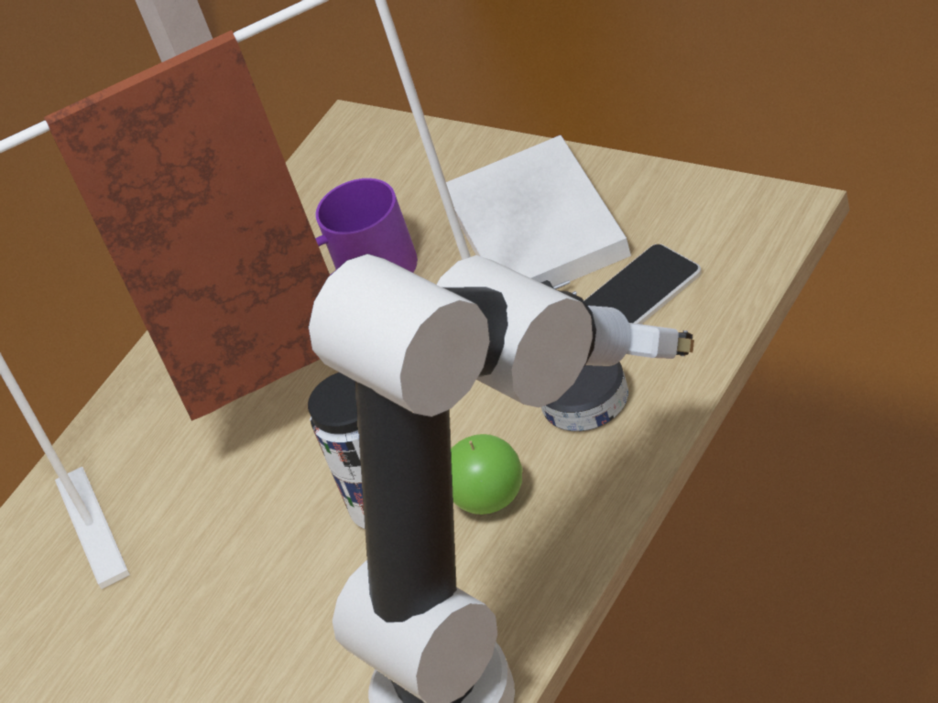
Of pixel (x=131, y=318) and the mug at (x=365, y=224), the shallower in depth is the mug at (x=365, y=224).
Of pixel (x=614, y=222) and pixel (x=567, y=689), the shallower in depth is pixel (x=614, y=222).
Of the phone at (x=647, y=284) and pixel (x=871, y=405), the shallower in depth is the phone at (x=647, y=284).
Of pixel (x=703, y=47) and the box at (x=538, y=215), the shallower in depth is the box at (x=538, y=215).
Of pixel (x=361, y=500) and pixel (x=823, y=308), the shallower in depth is pixel (x=361, y=500).
